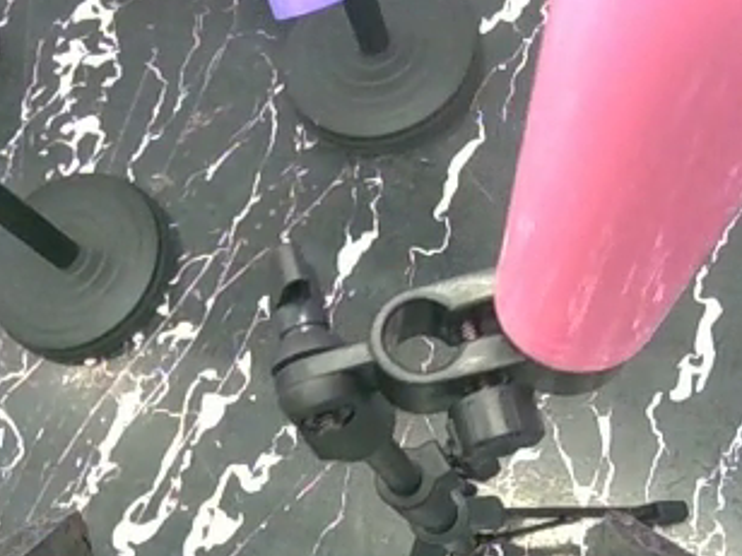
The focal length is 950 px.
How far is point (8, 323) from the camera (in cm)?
51.9
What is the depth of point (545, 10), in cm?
50.3
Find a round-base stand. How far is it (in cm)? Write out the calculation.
Pixel: (83, 314)
Opposite edges: (14, 339), (147, 197)
Apparent size = sqrt((147 - 14)^2 + (339 - 197)^2) = 195 px
Actual size: about 10.7 cm
Depth = focal length * actual size / apparent size = 950 * 10.7 / 195 = 52.1 cm
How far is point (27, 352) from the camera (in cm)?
52.8
